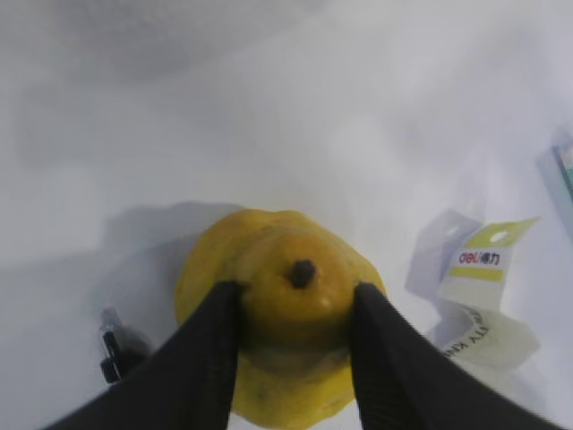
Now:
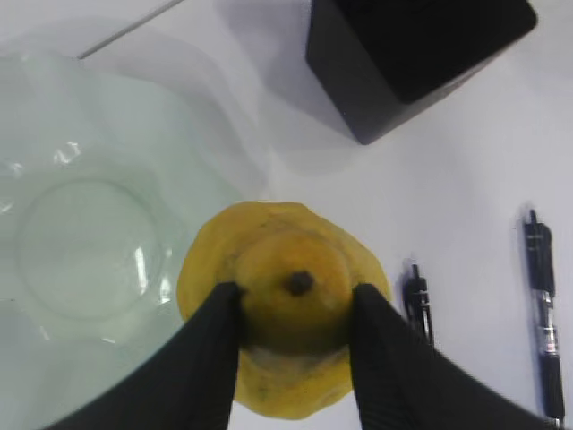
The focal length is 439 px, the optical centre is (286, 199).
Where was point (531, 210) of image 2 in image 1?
[107, 335]
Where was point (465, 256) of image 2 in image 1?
out of view
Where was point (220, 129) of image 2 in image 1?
out of view
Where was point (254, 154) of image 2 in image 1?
out of view
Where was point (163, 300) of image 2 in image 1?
out of view
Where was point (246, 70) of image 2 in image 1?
out of view
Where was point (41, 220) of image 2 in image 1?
out of view
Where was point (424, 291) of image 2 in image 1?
out of view
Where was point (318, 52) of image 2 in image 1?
out of view
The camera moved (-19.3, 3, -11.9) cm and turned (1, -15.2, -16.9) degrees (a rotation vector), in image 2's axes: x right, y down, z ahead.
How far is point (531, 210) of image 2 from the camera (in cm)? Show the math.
Match in image 1: (107, 335)
Lens distortion: small
Without the rotation = (107, 335) rotated by (-1, 15.2, 16.9) degrees = (201, 295)
Parallax in x = 201 − 531 = -330 px
Pixels from centre = 201 − 286 = -85 px
Depth = (focal length × move right − pixels from centre × move ahead) / parallax = (439 × (-19.3) − (-85) × (-11.9)) / (-330) = (-8472.7 − 1011.5) / (-330) = -9484.2 / (-330) = 28.7 cm
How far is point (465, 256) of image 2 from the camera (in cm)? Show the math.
Match in image 1: out of view, so can't triangulate
Depth by eye ≈ 29.4 cm
